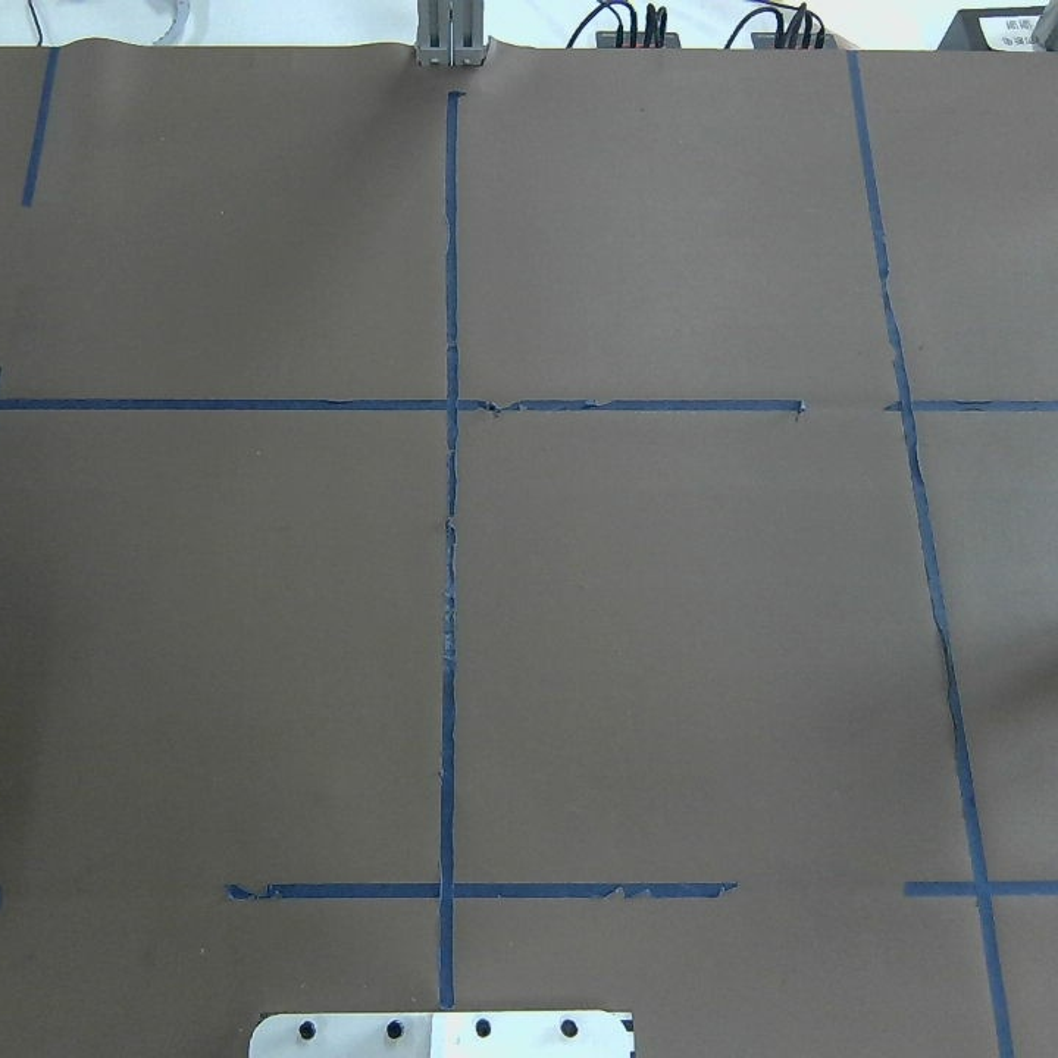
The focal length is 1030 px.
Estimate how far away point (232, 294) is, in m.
0.937
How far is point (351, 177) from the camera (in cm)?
98.2
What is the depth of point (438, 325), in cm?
92.9
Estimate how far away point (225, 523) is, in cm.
85.7
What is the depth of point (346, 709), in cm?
80.6
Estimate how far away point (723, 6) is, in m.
1.204
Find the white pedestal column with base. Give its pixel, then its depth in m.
(365, 1033), 0.710 m
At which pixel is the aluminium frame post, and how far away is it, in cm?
(448, 33), 98.9 cm
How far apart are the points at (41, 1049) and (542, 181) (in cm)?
83.1
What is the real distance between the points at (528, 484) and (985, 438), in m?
0.400
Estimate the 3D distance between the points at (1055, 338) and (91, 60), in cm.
95.8
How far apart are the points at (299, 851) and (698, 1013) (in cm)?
31.0
